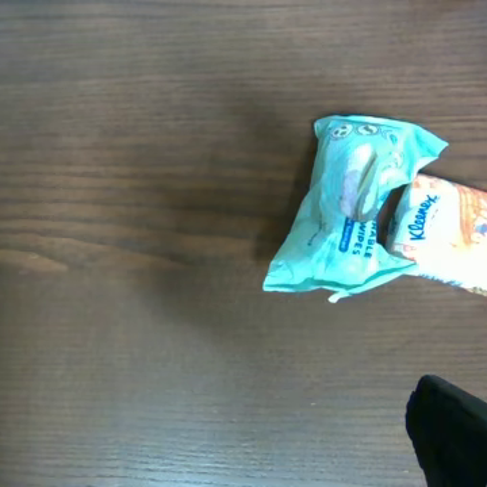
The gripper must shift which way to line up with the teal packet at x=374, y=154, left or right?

I'm going with right.

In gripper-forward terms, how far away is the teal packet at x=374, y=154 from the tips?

The teal packet at x=374, y=154: 166 millimeters.

